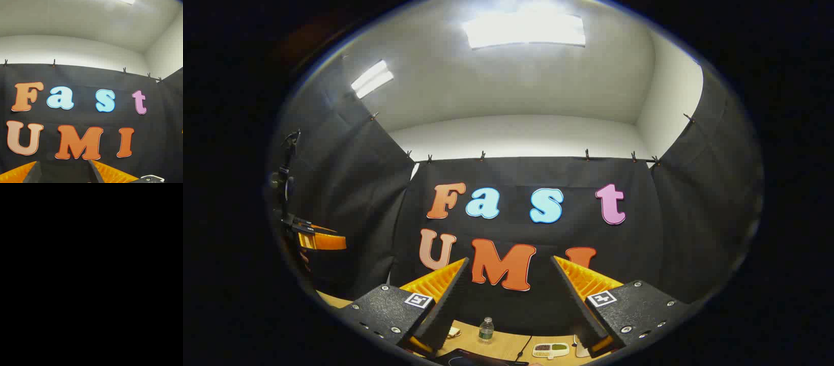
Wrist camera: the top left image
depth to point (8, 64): 100 cm
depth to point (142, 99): 111 cm
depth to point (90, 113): 89 cm
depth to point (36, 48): 189 cm
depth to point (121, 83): 118 cm
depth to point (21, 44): 183 cm
